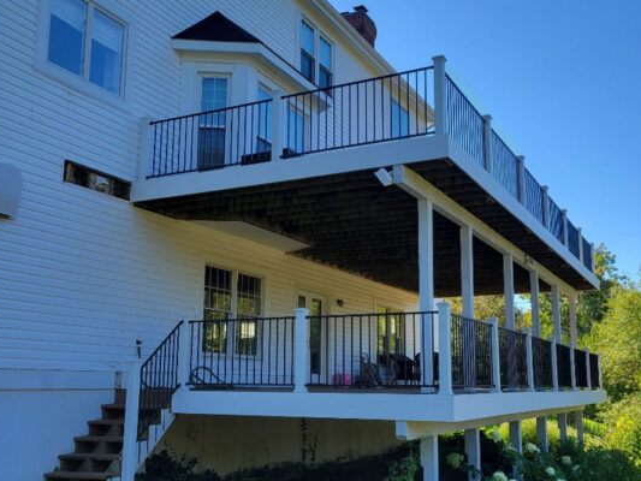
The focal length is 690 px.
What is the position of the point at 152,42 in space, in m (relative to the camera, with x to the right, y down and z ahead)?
(-2.78, -3.27, 11.37)

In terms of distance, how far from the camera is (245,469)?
40.4 feet

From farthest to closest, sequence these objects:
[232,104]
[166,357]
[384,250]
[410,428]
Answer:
[384,250] → [232,104] → [166,357] → [410,428]

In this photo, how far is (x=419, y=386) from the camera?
9055 millimetres

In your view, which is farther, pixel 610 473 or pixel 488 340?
pixel 610 473

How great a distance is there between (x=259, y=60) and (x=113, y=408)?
6527mm

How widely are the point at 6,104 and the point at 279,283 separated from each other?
21.8 feet

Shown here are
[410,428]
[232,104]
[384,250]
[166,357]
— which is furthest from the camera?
[384,250]

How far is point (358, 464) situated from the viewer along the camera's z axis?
14.2 metres

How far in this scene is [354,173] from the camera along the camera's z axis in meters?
9.22

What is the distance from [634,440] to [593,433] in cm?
1192

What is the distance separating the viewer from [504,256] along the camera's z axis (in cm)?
1342

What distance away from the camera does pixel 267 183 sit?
9692 mm

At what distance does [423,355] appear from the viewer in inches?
354

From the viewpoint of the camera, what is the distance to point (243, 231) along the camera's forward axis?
1238cm

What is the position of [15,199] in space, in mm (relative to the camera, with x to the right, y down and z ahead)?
(-3832, -521, 8649)

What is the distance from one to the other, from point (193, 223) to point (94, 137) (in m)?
2.29

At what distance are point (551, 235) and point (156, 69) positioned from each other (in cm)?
854

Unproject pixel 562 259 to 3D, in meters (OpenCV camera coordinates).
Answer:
(5.47, 0.42, 15.52)

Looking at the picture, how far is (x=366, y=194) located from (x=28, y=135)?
469 cm

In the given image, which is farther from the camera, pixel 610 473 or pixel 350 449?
pixel 350 449

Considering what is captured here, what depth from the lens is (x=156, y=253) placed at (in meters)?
10.9

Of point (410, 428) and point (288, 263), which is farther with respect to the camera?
point (288, 263)
